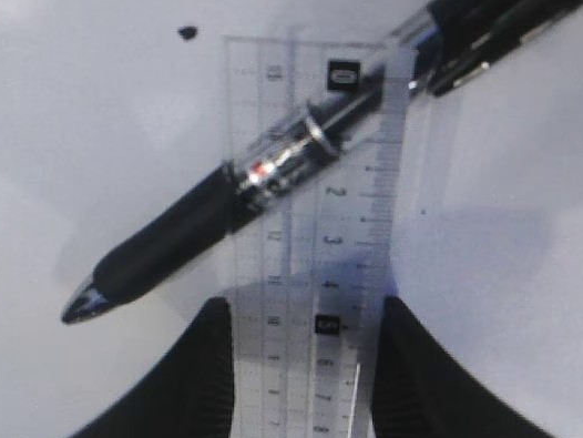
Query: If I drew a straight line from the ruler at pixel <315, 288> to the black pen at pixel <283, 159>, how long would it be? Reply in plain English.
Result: My estimate is 0.027 m.
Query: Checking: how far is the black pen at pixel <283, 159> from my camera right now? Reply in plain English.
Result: Its depth is about 0.090 m.
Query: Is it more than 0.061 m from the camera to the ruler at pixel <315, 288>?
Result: yes
